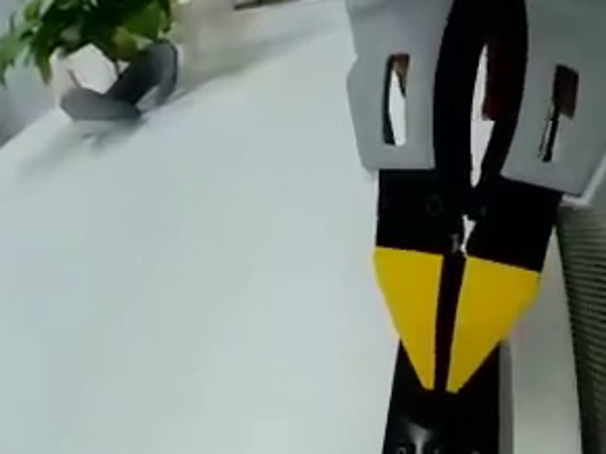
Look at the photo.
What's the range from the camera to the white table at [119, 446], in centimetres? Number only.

16.9

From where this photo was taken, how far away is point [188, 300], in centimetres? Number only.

23.1

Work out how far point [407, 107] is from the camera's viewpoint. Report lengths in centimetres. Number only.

12.5

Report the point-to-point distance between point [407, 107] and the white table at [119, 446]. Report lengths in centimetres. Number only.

17.5

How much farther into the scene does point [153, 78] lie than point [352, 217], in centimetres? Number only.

32.5

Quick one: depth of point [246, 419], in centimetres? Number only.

16.3

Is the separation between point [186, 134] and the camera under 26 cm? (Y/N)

N

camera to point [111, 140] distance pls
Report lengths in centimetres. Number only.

52.4

